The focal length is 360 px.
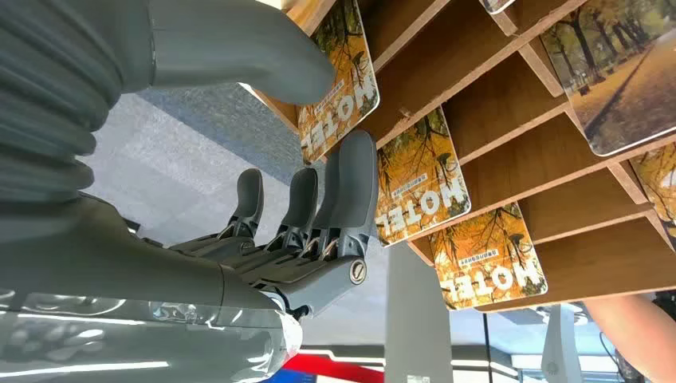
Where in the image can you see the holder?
(511, 104)

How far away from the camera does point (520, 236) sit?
0.670 feet
